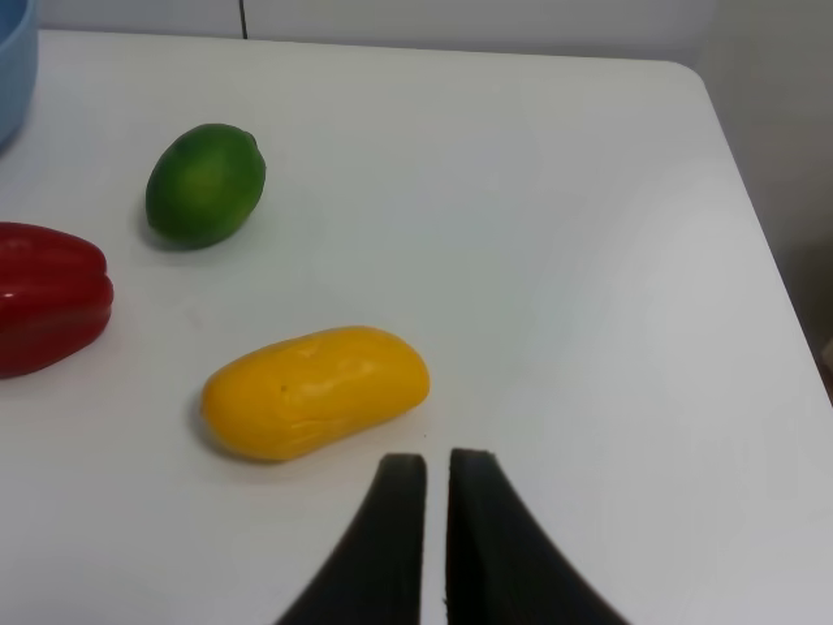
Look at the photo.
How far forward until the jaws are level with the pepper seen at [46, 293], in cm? Around 26.6cm forward.
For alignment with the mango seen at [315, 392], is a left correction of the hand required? Yes
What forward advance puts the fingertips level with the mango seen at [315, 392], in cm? 23.0cm in the pointing direction.
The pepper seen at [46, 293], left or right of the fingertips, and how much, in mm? I'd say 184mm left.
